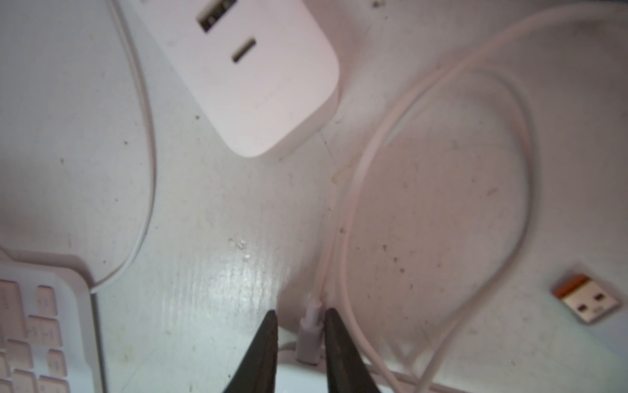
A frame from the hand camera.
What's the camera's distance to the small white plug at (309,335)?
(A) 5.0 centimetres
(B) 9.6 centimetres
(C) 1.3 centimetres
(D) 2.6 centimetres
B
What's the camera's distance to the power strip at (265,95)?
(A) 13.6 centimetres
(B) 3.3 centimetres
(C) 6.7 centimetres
C
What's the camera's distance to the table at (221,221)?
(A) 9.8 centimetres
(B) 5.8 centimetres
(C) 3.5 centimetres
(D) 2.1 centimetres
A
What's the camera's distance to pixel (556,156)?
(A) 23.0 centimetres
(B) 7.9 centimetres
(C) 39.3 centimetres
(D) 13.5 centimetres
B
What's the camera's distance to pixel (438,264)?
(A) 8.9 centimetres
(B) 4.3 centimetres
A
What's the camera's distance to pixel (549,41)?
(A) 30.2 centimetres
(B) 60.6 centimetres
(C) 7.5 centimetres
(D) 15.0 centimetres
C
